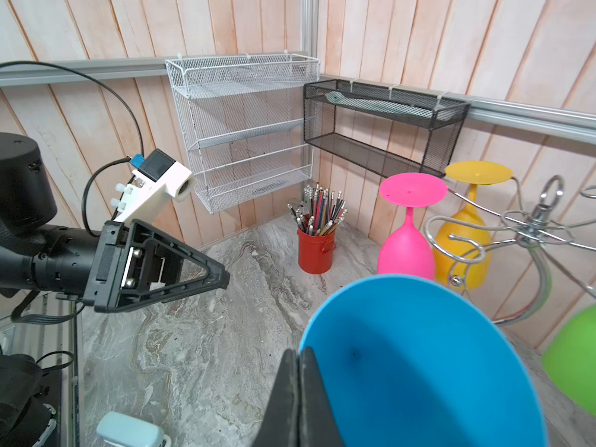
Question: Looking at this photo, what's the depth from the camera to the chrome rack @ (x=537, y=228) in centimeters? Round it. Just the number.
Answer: 24

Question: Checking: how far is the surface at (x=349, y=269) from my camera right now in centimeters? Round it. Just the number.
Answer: 65

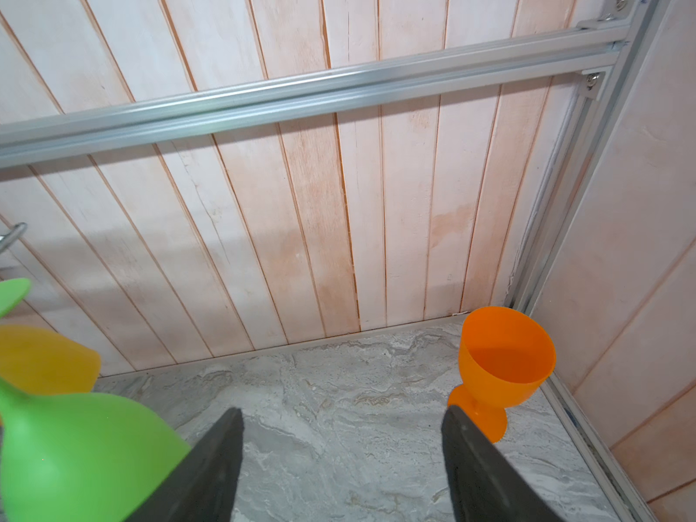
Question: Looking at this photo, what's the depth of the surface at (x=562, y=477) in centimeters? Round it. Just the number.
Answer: 35

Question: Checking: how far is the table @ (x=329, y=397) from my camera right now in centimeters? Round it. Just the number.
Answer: 45

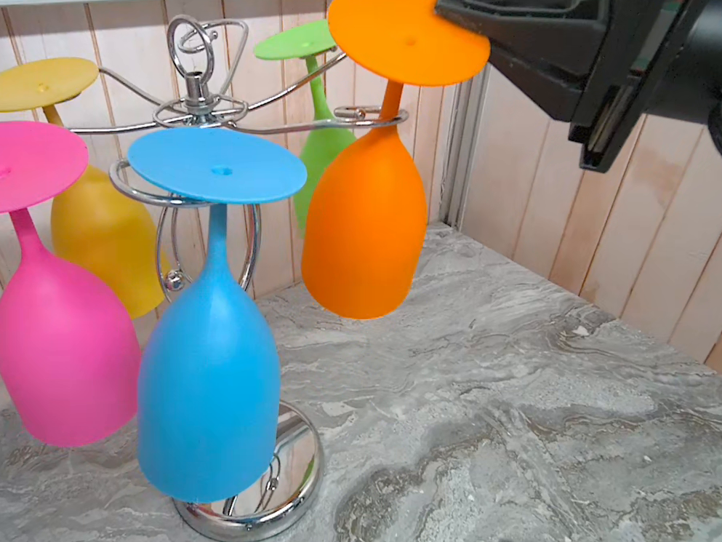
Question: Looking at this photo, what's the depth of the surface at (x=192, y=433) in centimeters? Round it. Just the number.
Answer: 23

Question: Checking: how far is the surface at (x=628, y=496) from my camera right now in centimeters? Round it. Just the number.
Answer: 48

